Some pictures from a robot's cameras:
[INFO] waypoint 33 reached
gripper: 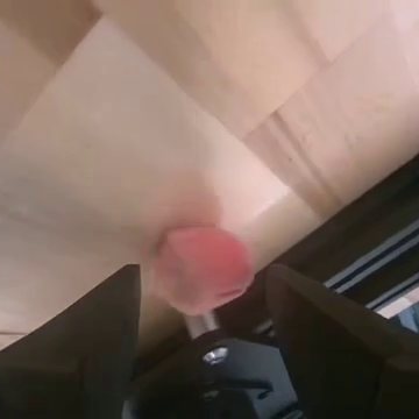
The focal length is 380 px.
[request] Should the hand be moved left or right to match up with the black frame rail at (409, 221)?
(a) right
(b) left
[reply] (a)
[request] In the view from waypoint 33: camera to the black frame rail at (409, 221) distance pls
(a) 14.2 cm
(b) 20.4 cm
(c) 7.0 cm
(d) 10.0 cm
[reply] (a)
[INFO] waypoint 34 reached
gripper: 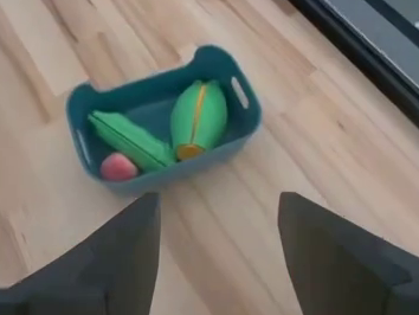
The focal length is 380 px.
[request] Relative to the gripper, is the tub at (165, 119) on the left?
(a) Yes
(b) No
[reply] (a)
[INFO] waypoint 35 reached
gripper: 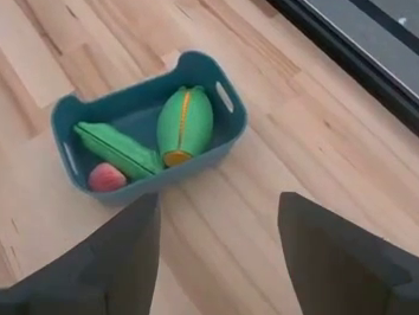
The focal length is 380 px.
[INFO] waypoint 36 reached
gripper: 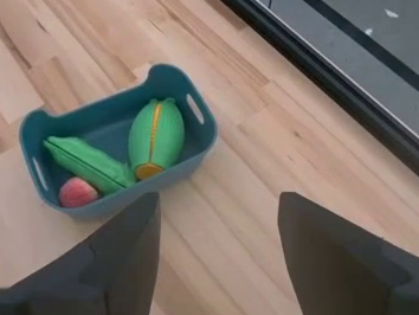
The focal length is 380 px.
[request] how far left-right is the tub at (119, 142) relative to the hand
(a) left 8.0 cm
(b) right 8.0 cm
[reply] (a)
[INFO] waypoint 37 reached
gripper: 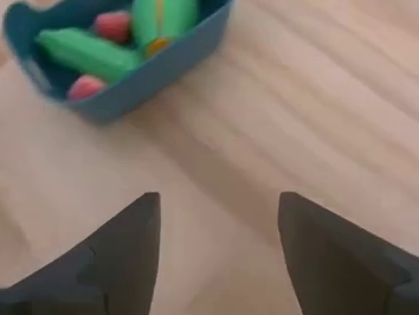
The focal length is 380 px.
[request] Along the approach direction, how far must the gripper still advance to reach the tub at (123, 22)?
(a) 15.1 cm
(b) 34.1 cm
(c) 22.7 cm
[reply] (c)
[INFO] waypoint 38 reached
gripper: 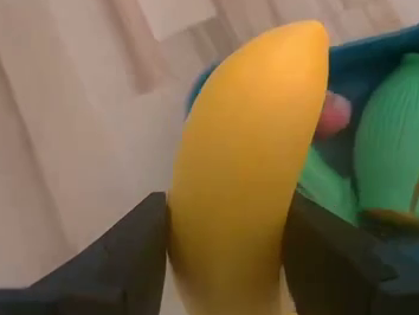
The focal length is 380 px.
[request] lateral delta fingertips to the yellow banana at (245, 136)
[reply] Right 0.2 cm
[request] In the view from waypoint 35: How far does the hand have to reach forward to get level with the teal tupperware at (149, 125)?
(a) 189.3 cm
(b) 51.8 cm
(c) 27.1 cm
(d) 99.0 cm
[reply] (c)
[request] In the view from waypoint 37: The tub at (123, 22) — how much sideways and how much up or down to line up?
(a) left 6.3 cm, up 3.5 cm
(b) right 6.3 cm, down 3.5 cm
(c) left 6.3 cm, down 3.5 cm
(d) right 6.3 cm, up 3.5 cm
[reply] (a)
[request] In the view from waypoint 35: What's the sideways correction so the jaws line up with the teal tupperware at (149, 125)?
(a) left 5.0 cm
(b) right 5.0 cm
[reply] (a)
